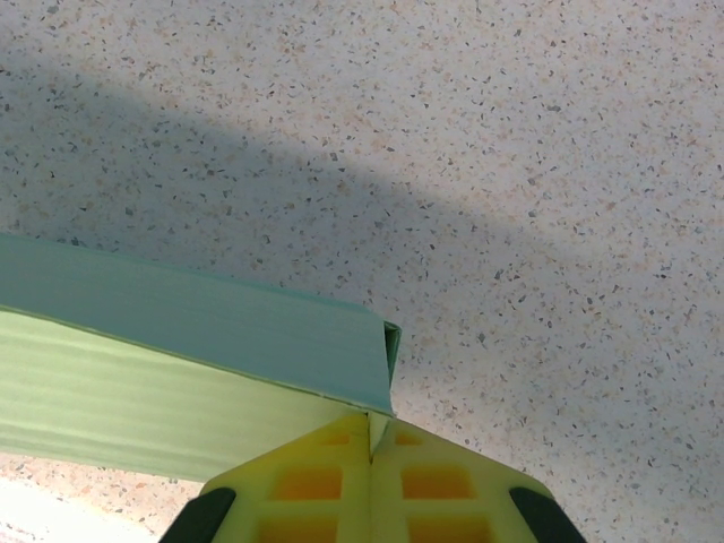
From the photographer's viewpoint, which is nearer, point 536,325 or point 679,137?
point 536,325

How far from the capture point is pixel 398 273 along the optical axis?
0.21m

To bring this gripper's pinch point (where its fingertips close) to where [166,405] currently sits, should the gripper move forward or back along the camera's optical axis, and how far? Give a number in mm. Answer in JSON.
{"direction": "forward", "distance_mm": 20}

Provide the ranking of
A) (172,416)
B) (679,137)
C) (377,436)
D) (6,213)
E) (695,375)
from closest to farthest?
(377,436), (172,416), (6,213), (695,375), (679,137)

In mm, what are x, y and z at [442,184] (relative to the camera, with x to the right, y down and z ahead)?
(39, -45, 219)

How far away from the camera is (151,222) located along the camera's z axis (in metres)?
0.20

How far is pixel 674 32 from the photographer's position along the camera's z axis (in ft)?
0.82

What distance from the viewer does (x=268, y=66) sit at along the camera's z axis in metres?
0.22

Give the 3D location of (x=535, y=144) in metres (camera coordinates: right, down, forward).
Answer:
(0.089, -0.068, 0.229)

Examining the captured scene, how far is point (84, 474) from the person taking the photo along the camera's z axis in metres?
0.18

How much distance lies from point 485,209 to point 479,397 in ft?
0.30

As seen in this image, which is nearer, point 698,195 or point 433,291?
point 433,291

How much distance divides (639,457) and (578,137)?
0.530 feet

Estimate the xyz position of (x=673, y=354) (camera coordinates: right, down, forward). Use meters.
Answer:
(0.154, 0.039, 0.217)

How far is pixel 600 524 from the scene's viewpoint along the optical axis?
0.655 feet

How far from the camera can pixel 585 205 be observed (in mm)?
226

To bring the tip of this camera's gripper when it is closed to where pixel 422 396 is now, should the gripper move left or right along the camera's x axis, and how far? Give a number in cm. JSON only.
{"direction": "right", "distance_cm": 2.5}

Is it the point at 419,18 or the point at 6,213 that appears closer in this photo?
the point at 6,213

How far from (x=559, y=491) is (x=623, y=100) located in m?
0.20

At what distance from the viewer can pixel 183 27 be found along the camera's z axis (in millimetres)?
219

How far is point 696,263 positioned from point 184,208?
0.843ft

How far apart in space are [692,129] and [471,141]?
127mm

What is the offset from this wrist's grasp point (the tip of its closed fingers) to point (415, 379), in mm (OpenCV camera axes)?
(22, 13, 109)

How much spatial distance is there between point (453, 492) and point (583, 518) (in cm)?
17.1

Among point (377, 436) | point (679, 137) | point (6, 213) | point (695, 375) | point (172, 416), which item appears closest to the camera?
point (377, 436)

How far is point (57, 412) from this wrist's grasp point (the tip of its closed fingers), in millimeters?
87

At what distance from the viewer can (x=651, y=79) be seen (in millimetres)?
243
